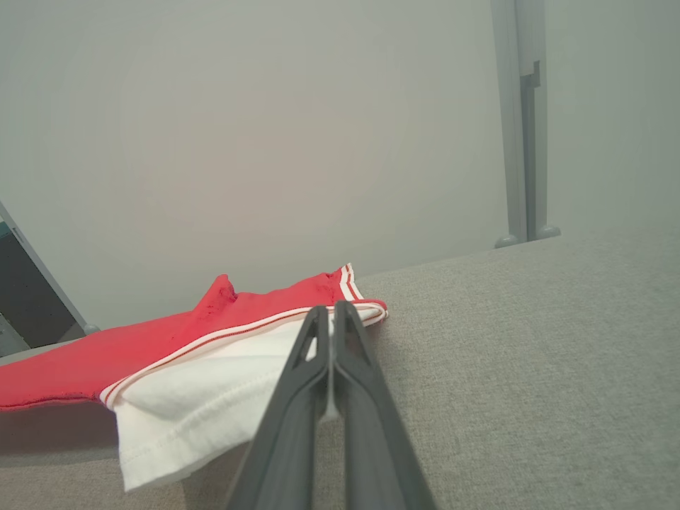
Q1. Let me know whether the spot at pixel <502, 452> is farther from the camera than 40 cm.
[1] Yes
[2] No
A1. 2

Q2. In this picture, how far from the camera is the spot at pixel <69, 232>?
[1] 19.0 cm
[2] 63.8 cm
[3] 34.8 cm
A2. 2

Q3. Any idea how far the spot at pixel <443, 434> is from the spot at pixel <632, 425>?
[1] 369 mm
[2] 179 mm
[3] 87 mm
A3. 3

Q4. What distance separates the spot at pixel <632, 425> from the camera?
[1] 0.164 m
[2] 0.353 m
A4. 1

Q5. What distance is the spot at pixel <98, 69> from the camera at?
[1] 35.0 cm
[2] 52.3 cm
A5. 2

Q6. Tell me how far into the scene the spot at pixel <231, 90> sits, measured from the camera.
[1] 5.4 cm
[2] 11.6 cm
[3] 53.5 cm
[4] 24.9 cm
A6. 3

